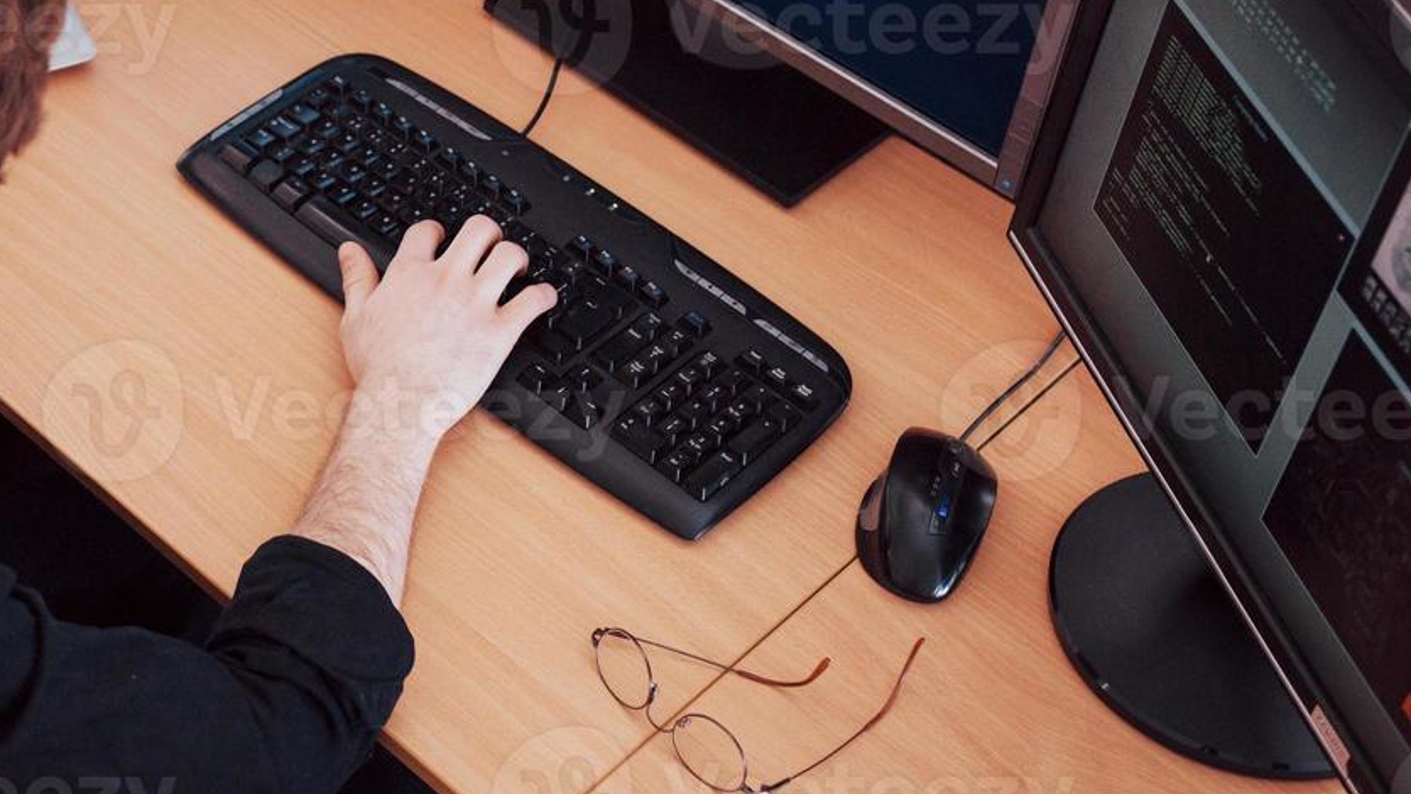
I'd like the distance from the camera to the black keyboard near (614, 274).
(A) 2.09 m
(B) 3.82 m
(C) 1.15 m
(D) 6.95 m

A

What depth does the camera see the eyeglasses near (708, 730) at?
(A) 3.30 m
(B) 1.08 m
(C) 0.61 m
(D) 1.88 m

D

At what distance from the camera does the monitor stand near (685, 76) appear?
(A) 2.26 m
(B) 1.41 m
(C) 0.88 m
(D) 0.55 m

A

How far does the spot at pixel (1187, 639) lie from the point of view of this shot?
(A) 3.83 m
(B) 1.92 m

B

Compute the depth of the spot at pixel (1340, 389) in camera coordinates.
(A) 0.89 m
(B) 0.45 m
(C) 1.74 m
(D) 0.23 m

C

